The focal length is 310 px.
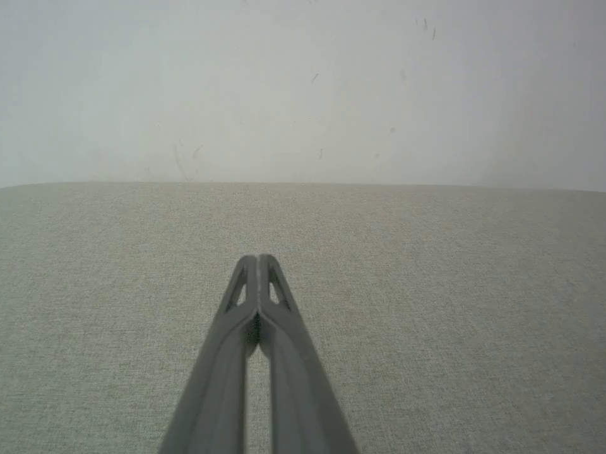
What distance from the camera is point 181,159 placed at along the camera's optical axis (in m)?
0.568

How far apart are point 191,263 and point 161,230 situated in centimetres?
6.9

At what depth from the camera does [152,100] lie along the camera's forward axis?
49.9 cm

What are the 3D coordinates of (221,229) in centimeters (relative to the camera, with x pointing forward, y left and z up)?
(31.7, 8.4, -0.3)

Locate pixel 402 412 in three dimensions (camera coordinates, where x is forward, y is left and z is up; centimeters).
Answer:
(18.6, -5.7, -10.6)

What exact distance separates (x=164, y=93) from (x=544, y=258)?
558 millimetres

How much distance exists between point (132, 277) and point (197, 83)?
378mm

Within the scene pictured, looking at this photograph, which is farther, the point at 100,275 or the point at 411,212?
the point at 411,212

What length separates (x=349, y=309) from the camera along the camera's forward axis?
240mm

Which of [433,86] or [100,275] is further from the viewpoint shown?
[433,86]

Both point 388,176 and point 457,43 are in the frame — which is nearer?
point 457,43

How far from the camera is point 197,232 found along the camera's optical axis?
12.07 inches

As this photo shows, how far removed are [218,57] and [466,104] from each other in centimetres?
44.2

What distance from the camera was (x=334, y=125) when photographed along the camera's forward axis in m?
0.571

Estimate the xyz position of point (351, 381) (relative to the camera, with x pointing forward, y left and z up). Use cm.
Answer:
(19.6, -2.9, -9.4)

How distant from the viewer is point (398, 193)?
42.6cm

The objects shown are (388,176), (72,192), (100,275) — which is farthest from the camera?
(388,176)

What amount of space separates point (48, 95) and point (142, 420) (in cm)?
56.0

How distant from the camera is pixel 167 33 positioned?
445 millimetres

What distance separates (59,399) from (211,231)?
0.593 ft

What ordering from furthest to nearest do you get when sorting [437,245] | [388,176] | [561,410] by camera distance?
[388,176] > [437,245] > [561,410]

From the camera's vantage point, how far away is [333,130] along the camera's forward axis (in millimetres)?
576

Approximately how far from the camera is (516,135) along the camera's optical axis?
632 millimetres
